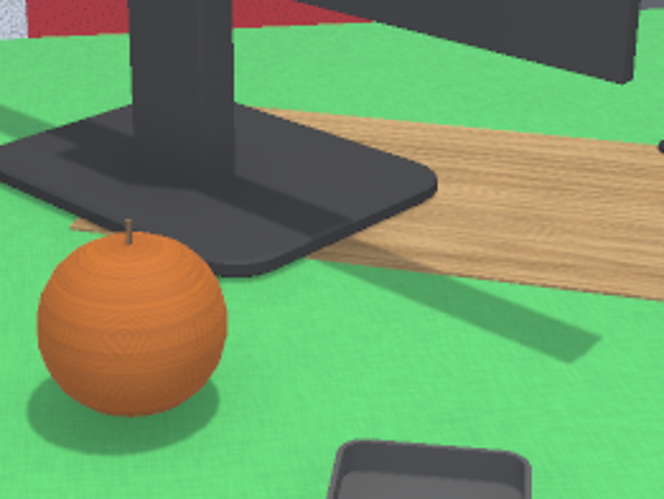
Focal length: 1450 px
- Estimate how far from the lens the spot at pixel (x=489, y=477) is. (Unit: cm) Format: JSON
- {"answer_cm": 54.7}
- how far behind the spot at pixel (x=189, y=141), depth-wise, is the spot at pixel (x=629, y=100)? (Unit: cm) Format: JSON
- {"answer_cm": 18.4}
- Please tell me the depth of the spot at pixel (x=164, y=258) as seen from the camera. (Unit: cm) Format: JSON
- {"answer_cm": 56.6}
- Along the viewing direction, how far away is the spot at pixel (x=176, y=64)? (Unit: cm) Format: JSON
- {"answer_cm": 75.5}
- Find the depth of the spot at pixel (x=433, y=44). (Unit: cm) Format: JSON
- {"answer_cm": 105.9}
- Say the depth of the spot at pixel (x=385, y=42). (Unit: cm) Format: JSON
- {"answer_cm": 106.4}
- How distant is the spot at pixel (x=489, y=477) from the spot at pixel (x=629, y=100)? (Unit: cm) Format: JSON
- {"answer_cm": 46.3}
